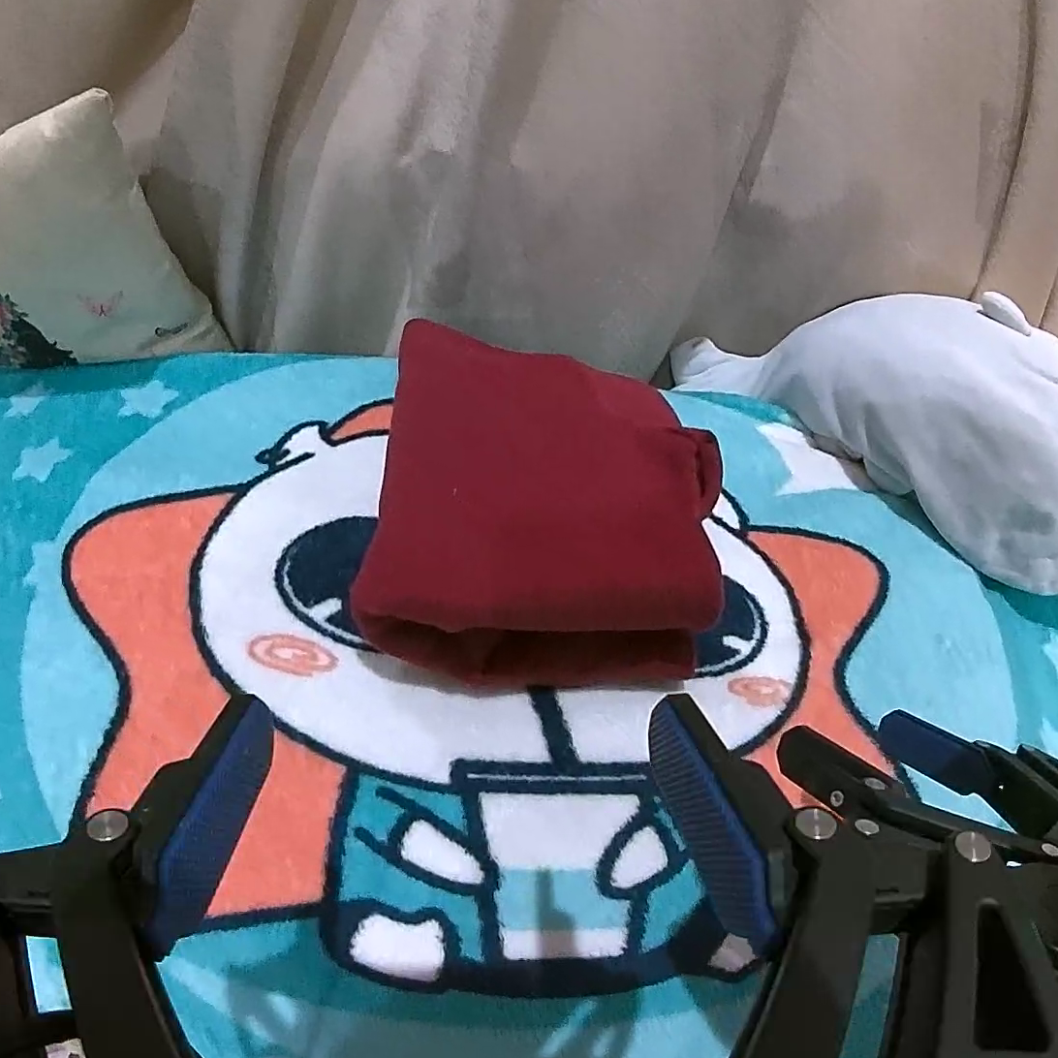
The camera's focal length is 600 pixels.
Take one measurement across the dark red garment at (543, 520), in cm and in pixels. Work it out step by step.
Real size ≈ 16.0 cm
Opposite edges: (382, 489), (715, 555)
Size in the image = √((715 − 382)² + (555 − 489)²) = 339 px
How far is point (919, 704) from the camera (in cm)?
28.1
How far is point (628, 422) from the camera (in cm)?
32.5
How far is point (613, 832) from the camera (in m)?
0.247
